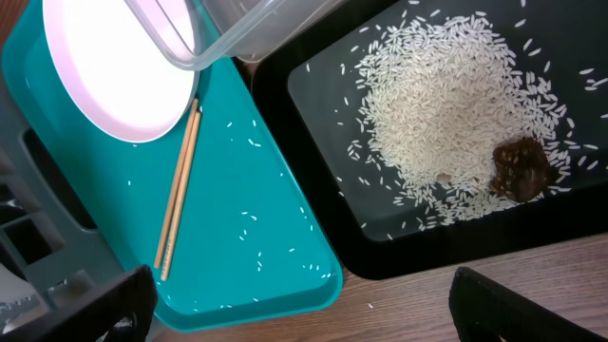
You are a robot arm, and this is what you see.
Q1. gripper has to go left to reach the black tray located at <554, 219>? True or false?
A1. false

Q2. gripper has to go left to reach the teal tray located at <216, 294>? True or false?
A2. true

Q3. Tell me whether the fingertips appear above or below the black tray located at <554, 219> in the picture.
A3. The fingertips appear below the black tray located at <554, 219> in the picture.

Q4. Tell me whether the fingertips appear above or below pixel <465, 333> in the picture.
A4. In the picture, the fingertips are above pixel <465, 333>.

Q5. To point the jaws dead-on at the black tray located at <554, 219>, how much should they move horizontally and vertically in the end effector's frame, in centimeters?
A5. It's 17.2 centimeters right and 4.7 centimeters down in the gripper's frame.

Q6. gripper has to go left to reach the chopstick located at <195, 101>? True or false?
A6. true

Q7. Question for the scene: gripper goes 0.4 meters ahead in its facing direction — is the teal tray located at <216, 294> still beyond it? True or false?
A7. false

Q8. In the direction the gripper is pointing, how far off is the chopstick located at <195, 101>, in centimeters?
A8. The chopstick located at <195, 101>: 21.7 centimeters.

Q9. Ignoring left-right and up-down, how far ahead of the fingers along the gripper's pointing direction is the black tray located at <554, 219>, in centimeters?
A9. Around 10.5 centimeters forward.

